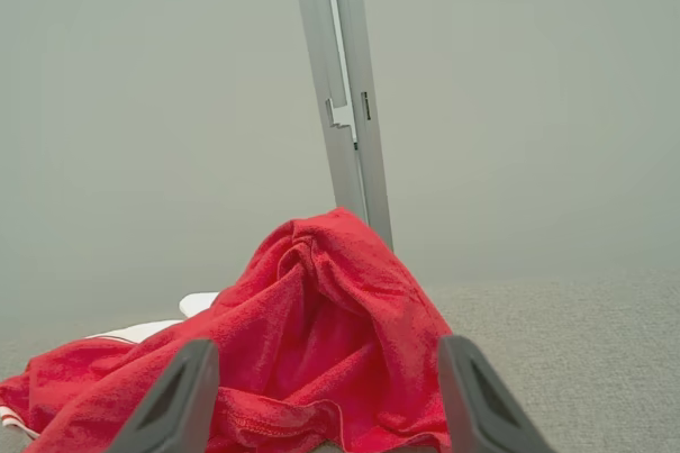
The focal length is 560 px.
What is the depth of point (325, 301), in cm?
29.3
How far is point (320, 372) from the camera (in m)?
0.296
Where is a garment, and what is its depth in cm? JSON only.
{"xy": [286, 380], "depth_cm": 29.2}
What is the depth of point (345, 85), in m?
0.708
